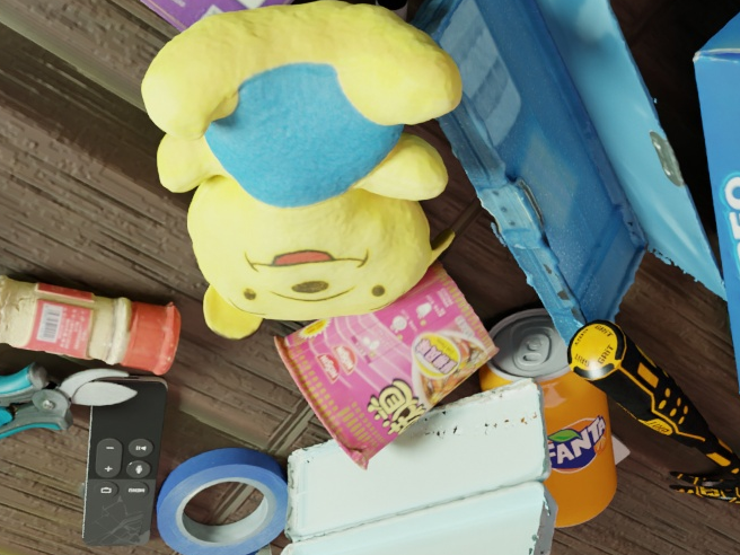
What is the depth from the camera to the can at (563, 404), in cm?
69.4
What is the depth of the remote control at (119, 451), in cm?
68.1
